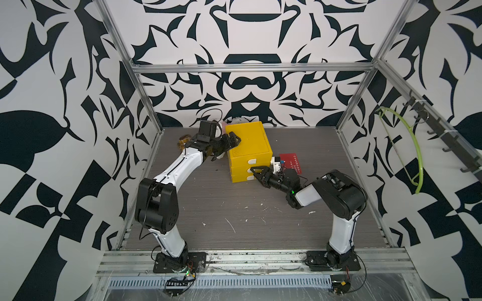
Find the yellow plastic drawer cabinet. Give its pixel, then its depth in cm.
(253, 149), 84.2 cm
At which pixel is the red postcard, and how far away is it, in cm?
(291, 161), 106.3 cm
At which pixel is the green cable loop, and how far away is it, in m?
(419, 183), 0.674 m
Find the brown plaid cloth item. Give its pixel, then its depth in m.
(181, 143), 1.126 m
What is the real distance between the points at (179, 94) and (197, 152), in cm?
59.5
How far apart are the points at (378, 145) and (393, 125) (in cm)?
14.0
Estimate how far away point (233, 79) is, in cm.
101.4
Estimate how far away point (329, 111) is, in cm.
116.9
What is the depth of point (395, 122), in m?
0.83
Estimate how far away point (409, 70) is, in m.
0.76
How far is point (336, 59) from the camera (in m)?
0.94
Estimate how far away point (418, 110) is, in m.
0.69
